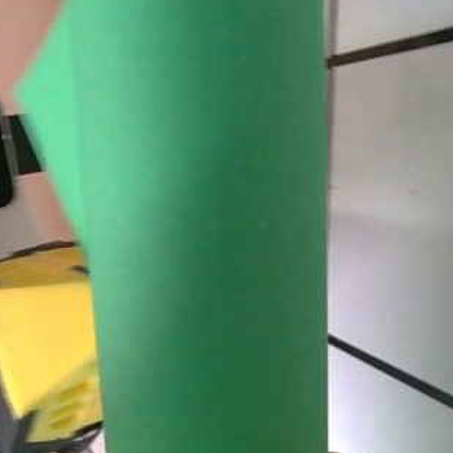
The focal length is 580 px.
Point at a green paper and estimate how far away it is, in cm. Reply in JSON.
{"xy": [200, 50], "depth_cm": 5.3}
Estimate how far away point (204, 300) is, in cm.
5.5
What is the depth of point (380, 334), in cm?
18.9
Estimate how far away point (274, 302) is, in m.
0.06
